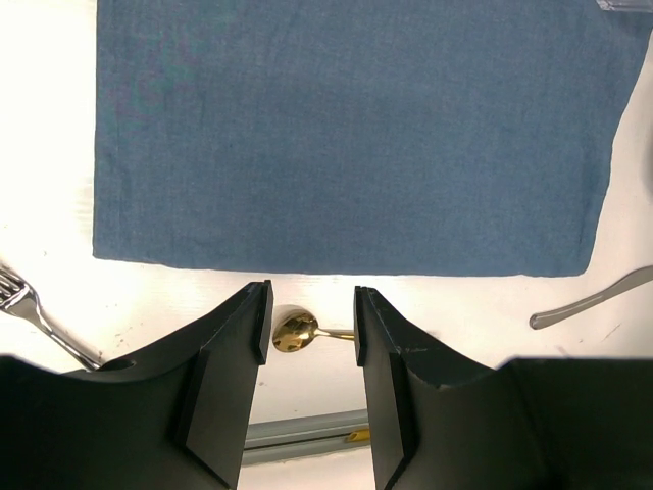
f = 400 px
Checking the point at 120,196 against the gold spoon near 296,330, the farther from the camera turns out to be the gold spoon near 296,330.
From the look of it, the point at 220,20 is 10.4 inches from the camera.
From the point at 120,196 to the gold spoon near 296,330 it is 6.9 inches.
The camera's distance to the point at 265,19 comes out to 10.7 inches.
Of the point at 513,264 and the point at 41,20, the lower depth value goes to the point at 41,20.
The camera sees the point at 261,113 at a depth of 11.5 inches.
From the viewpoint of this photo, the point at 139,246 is 11.3 inches away.
